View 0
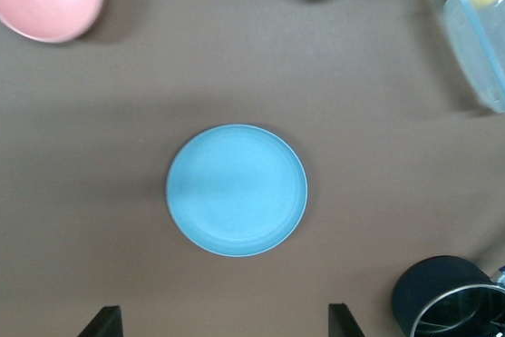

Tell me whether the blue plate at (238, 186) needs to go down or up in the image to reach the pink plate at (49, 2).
up
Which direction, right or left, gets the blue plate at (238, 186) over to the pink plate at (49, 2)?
left
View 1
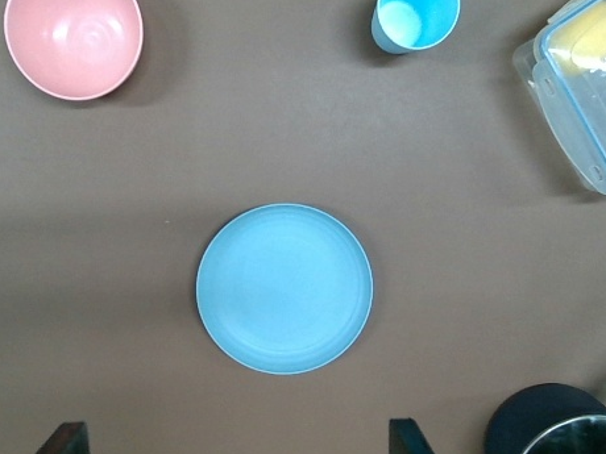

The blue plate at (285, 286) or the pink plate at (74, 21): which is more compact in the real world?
the pink plate
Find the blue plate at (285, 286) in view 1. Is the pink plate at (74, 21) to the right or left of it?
left
